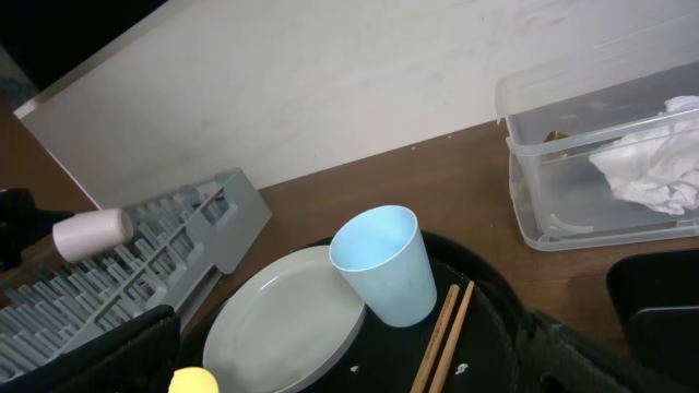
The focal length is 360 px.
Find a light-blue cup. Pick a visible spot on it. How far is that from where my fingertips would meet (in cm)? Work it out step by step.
Where the fingertips would meet: pixel (345, 325), depth ≈ 9.5 cm
Light-blue cup: pixel (384, 233), depth ≈ 31.9 cm
Forward = object depth - fingertip depth = 31.9 - 9.5 = 22.4 cm
Right of the fingertips ≈ 3.5 cm
Down from the fingertips ≈ -0.1 cm
Total distance = sqrt(forward^2 + right^2 + down^2) = sqrt(22.4^2 + 3.5^2 + (-0.1)^2) = 22.7 cm
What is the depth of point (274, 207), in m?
0.658
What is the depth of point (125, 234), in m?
0.480
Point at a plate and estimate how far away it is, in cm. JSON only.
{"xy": [287, 323], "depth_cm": 37.3}
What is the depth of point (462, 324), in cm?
27.8
